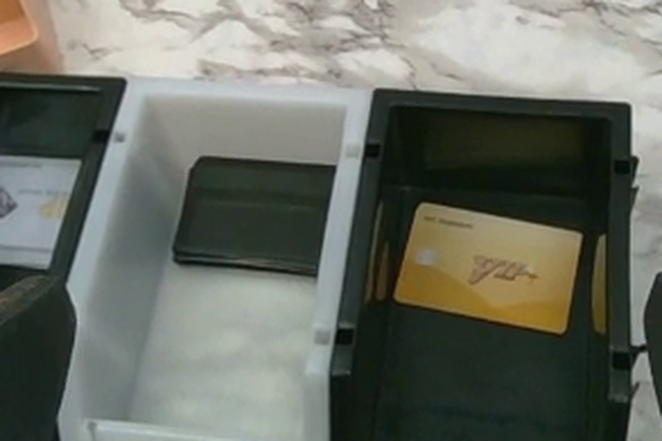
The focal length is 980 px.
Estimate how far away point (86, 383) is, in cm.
43.0
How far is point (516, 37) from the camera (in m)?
0.567
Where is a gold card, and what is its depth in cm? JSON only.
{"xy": [486, 267], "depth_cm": 49.1}
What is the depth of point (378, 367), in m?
0.458
